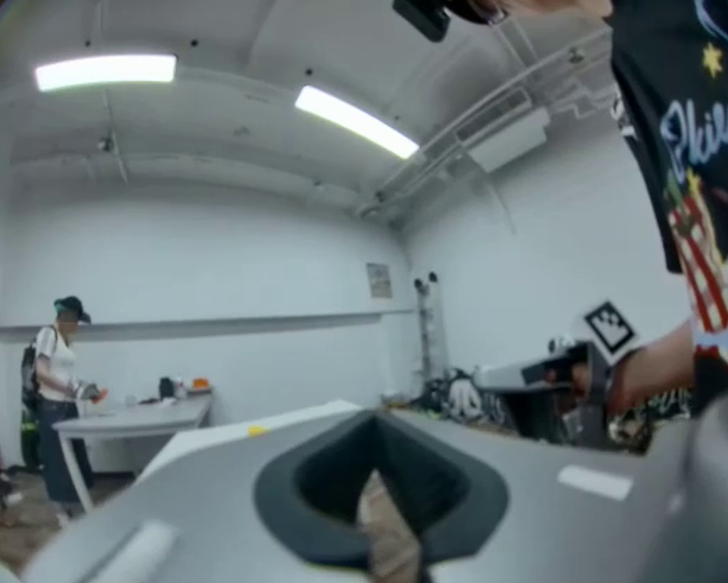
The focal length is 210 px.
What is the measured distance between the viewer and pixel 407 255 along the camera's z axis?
3.48 metres

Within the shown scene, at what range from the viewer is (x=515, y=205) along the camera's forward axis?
208.9 cm

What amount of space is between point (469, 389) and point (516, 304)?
3.676 ft

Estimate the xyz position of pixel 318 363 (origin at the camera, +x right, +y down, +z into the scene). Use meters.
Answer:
(-0.519, 0.811, 2.278)

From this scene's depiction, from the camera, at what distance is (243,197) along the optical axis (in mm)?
2202

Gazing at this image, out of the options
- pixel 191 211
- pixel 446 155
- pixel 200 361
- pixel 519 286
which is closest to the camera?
pixel 200 361

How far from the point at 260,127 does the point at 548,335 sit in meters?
3.71

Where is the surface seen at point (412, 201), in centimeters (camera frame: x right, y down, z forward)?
(80.1, -153.5, 338.6)

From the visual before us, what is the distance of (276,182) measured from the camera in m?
2.30

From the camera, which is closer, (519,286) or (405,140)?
(405,140)

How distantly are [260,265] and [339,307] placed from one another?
1.03 meters

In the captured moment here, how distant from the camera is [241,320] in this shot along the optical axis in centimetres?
197.5

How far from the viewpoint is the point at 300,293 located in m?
2.31

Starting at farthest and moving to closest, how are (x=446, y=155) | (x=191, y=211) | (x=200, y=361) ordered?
(x=446, y=155)
(x=191, y=211)
(x=200, y=361)

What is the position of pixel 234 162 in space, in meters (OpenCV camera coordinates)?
(-1.303, -1.317, 1.791)

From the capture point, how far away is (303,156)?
225.2 cm

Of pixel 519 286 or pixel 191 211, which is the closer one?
pixel 191 211

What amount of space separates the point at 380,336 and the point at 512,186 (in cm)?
260.1

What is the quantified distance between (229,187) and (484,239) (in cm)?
315.8

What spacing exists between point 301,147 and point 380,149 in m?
0.91

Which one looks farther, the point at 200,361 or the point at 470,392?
the point at 470,392

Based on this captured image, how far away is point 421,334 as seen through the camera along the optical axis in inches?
119.83

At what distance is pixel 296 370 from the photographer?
212.0 centimetres
